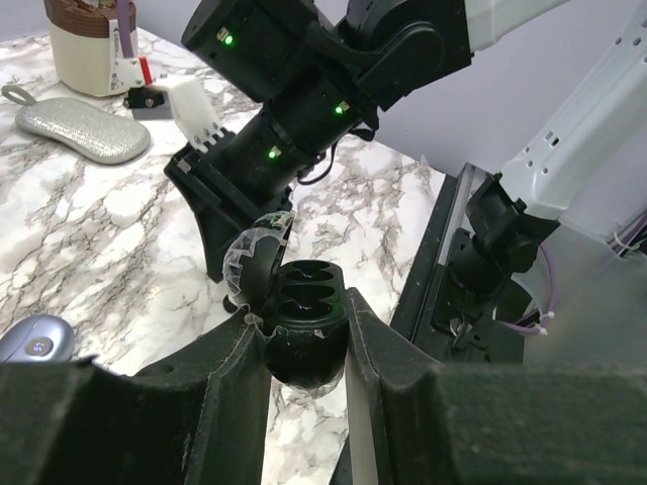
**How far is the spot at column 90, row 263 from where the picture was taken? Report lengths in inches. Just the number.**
15.3

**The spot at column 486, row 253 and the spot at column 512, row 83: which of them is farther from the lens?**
spot at column 512, row 83

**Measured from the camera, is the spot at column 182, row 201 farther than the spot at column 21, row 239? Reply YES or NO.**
YES

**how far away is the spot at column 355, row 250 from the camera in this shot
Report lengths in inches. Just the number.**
19.9

